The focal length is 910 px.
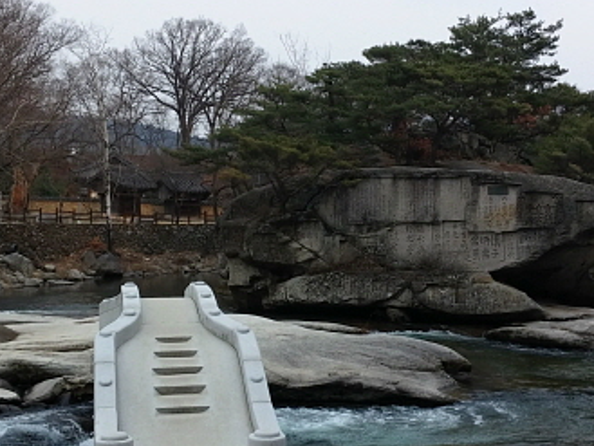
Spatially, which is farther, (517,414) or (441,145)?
(441,145)

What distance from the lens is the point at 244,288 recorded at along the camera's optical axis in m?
27.9

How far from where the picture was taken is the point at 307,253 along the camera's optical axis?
26.1 m

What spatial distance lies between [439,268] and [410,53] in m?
9.49

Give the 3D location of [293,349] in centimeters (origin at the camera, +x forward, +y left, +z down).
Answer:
(1467, 6, 204)

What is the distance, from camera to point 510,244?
2488cm

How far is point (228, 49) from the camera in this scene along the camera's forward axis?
61.4 m

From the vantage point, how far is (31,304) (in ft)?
93.6

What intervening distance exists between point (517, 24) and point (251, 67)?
22.9 metres

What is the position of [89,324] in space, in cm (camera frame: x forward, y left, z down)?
(1659, 386, 188)

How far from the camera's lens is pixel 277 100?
31387mm

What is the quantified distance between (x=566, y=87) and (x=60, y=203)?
27.9 meters

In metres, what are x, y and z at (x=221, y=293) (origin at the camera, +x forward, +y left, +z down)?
(34.91, 2.93, 2.72)

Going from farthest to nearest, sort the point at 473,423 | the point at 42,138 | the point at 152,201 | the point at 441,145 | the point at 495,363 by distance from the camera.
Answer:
the point at 152,201, the point at 42,138, the point at 441,145, the point at 495,363, the point at 473,423

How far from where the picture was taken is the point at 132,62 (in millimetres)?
61157

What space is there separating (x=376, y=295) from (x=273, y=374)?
37.9 ft

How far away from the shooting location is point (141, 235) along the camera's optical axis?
46105 mm

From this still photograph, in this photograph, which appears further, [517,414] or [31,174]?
[31,174]

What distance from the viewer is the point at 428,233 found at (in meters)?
25.3

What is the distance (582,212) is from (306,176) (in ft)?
24.6

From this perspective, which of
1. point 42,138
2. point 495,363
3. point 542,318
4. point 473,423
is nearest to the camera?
point 473,423

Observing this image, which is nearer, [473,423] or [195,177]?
[473,423]

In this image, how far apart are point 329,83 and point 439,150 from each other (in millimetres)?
4293
